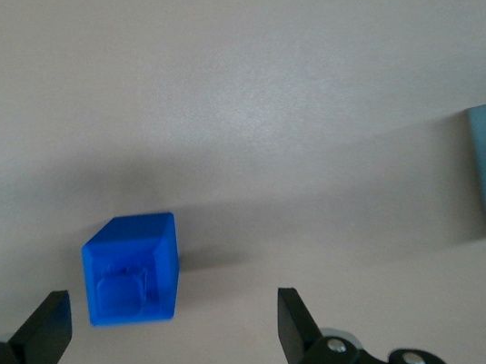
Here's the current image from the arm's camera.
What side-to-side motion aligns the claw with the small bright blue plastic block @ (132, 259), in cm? From here, 2.6 centimetres to the left.
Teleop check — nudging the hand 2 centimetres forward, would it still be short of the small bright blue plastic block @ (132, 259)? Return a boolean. true
